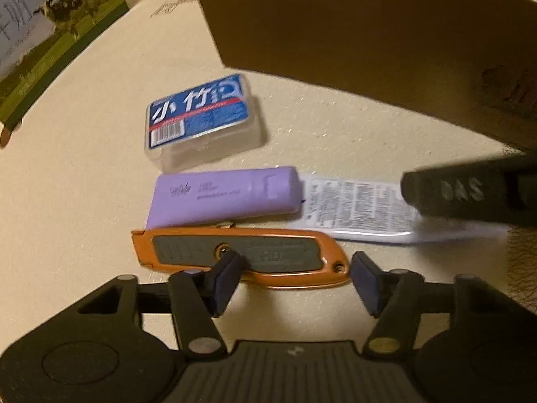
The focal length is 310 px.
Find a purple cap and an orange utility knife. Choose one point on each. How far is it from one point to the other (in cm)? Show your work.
Purple cap: pixel (226, 201), depth ≈ 18.2 cm
Orange utility knife: pixel (283, 254), depth ≈ 16.8 cm
Difference in the image plane ≈ 4.5 cm
Depth difference = 18.2 - 16.8 = 1.4 cm
Straight-line distance = √(difference in the image plane² + depth difference²) = √(4.5² + 1.4²) = 4.7 cm
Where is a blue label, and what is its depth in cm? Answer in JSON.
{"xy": [201, 119], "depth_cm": 20.3}
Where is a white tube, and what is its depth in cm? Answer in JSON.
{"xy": [357, 209], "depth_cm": 18.7}
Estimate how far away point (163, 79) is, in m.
0.28
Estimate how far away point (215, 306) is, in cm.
10.2
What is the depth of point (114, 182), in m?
0.23
